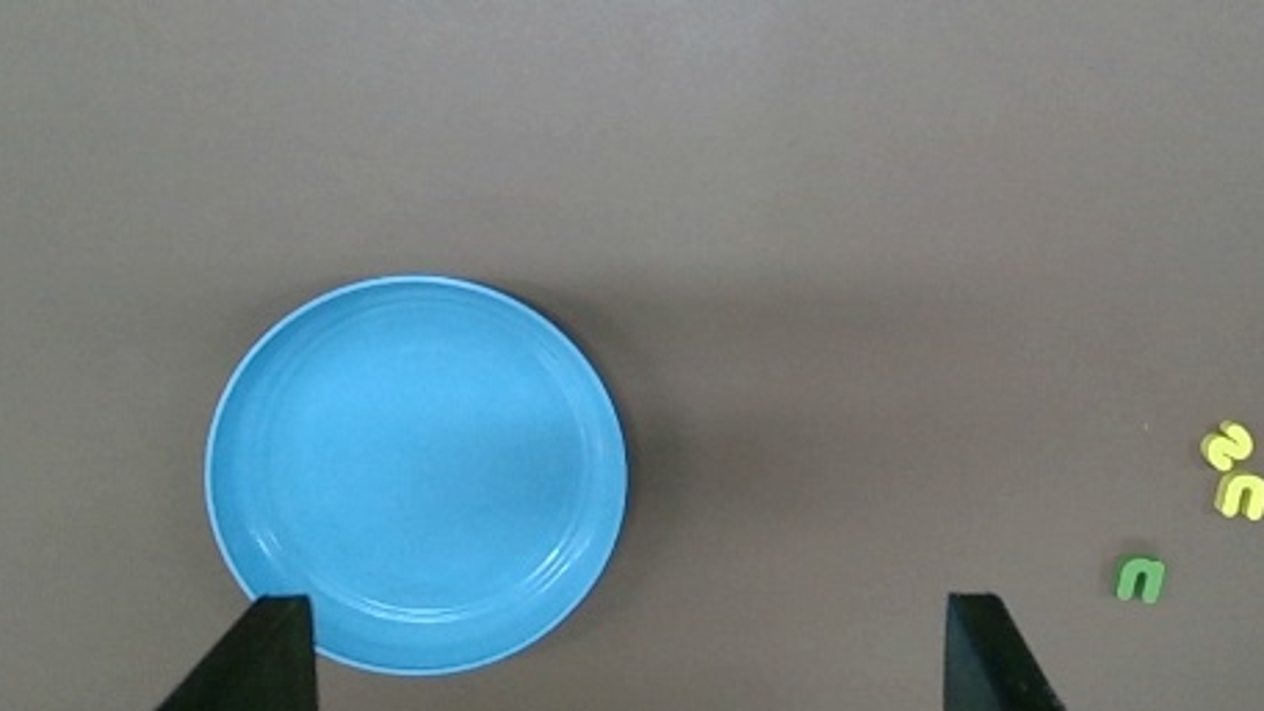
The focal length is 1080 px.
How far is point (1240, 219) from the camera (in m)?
0.55
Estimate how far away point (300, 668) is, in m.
0.15
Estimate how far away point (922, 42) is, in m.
0.53
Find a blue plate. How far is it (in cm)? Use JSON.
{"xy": [419, 446], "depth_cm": 53.0}
